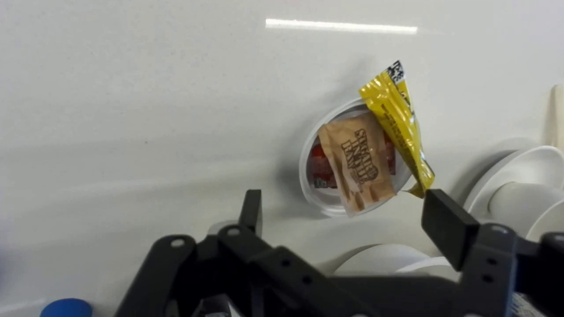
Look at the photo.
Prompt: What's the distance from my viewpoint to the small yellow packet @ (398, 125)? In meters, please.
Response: 0.196 m

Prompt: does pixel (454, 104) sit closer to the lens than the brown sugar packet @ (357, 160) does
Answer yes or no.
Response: no

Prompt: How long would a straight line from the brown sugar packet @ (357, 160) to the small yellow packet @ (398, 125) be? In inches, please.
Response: 1.3 in

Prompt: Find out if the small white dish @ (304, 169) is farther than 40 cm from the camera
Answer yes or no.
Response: no

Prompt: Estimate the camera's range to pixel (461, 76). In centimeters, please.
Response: 23.5 cm

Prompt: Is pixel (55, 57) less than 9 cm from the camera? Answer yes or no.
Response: no

